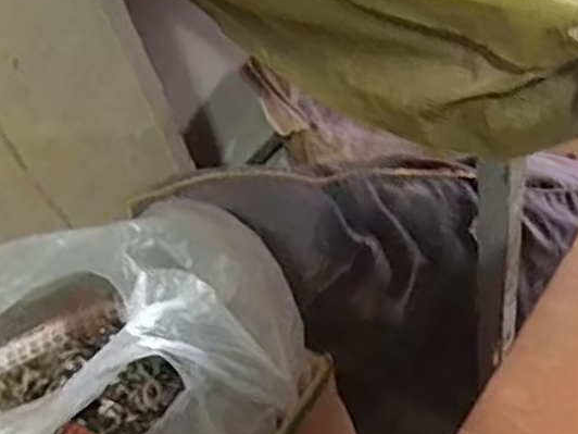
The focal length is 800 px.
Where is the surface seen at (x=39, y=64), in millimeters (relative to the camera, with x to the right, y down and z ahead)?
(-196, -123, 680)

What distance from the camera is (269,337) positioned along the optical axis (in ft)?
1.708

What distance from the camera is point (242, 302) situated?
509mm

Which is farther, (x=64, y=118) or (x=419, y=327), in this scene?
(x=419, y=327)

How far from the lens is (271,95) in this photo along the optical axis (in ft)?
3.728

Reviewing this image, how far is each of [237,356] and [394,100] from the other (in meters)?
0.242

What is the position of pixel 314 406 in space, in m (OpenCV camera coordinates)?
(0.021, 0.147, 0.641)

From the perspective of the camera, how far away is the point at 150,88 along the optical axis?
0.790 metres

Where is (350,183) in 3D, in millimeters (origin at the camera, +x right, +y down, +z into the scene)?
(67, -36, 865)

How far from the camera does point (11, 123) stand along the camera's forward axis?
67.7 centimetres

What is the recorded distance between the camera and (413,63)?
555 millimetres

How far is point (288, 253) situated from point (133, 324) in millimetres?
439

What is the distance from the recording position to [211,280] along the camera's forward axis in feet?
1.626

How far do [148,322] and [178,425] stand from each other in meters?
0.077

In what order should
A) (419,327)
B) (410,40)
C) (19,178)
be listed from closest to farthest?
1. (410,40)
2. (19,178)
3. (419,327)

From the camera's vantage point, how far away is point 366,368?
0.848 m

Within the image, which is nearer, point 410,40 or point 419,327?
point 410,40

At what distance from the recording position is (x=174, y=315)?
1.361 ft

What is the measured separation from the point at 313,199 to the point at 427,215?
123 mm

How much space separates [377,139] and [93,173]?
53.6 centimetres

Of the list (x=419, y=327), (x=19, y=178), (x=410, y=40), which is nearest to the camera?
(x=410, y=40)

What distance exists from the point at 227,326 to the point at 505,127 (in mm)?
249
